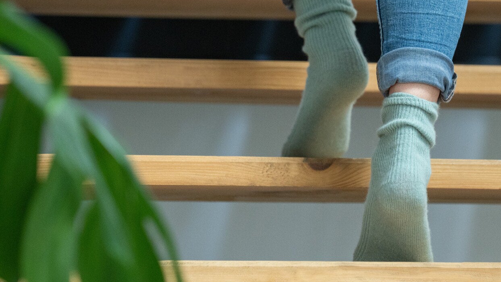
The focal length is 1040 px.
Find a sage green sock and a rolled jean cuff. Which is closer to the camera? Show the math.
Sage green sock: at (326, 71), depth ≈ 159.9 cm
Rolled jean cuff: at (417, 70), depth ≈ 143.3 cm
Compare the depths: 143.3 < 159.9
Closer: rolled jean cuff
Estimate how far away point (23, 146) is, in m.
0.860
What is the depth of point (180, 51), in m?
2.342
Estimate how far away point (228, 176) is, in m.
1.665
